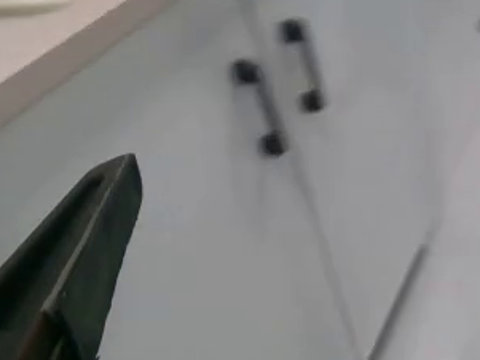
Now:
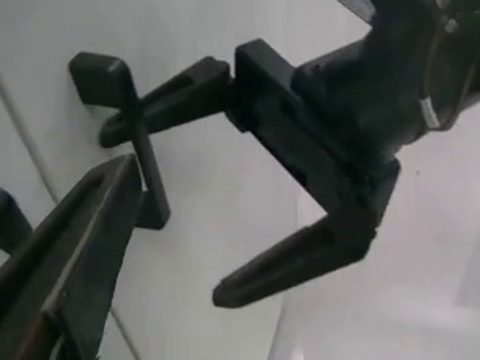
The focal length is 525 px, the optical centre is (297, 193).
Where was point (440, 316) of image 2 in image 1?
out of view
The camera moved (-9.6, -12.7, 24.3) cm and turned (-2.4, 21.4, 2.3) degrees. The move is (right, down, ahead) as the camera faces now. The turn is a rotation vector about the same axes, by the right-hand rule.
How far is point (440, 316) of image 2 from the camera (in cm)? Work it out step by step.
Same point in image 1: out of view, so can't triangulate
Depth ≈ 89.9 cm
